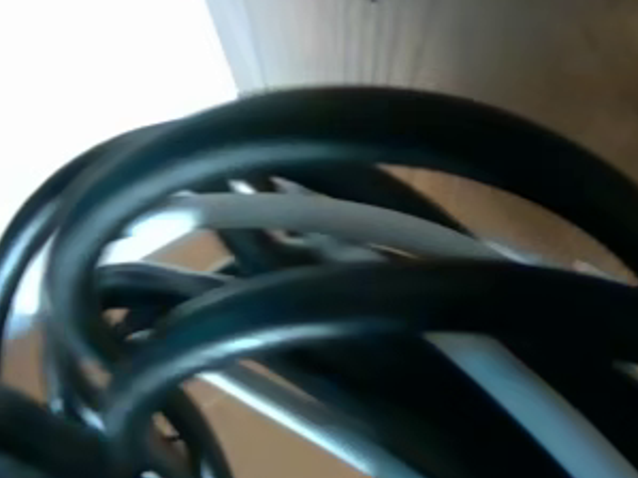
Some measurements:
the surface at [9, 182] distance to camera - 0.736 meters
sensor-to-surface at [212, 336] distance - 0.067 meters
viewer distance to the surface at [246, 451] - 0.875 meters
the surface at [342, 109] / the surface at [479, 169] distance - 0.013 meters
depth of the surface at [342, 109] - 0.062 meters
